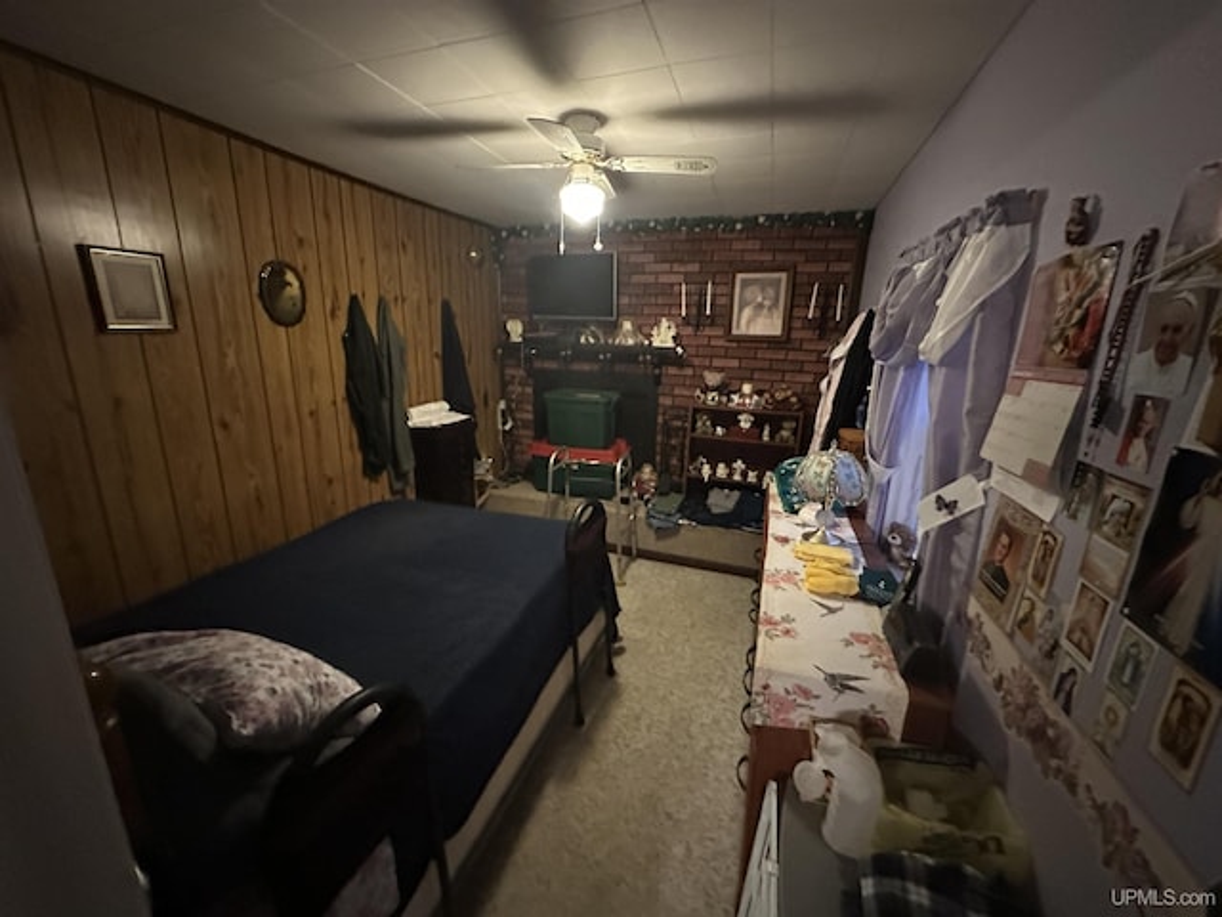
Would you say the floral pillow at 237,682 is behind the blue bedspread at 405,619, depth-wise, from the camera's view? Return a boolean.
false

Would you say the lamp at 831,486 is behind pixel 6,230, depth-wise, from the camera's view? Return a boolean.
true

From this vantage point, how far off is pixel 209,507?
206.1 cm

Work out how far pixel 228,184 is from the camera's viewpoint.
202.9 cm

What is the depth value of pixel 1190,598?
77.7 cm

